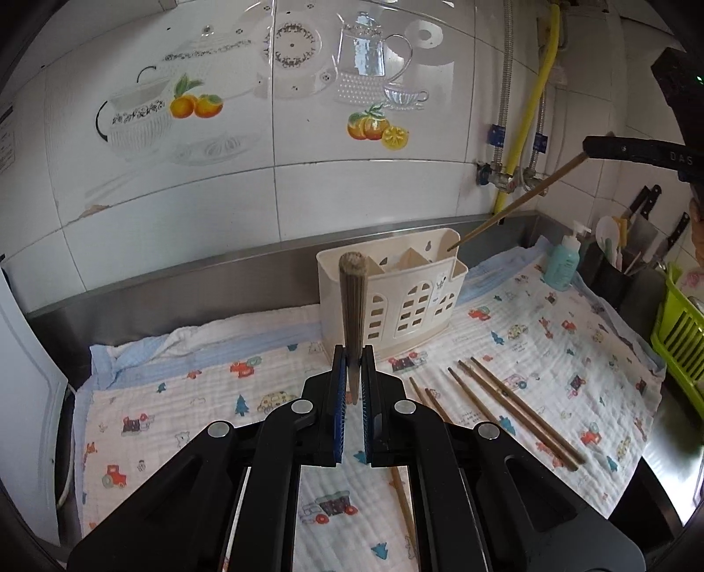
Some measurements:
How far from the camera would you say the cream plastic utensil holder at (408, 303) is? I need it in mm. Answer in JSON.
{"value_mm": 305}
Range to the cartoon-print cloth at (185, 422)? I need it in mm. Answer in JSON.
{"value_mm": 244}
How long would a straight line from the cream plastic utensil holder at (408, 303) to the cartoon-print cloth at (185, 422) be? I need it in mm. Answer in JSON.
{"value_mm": 305}
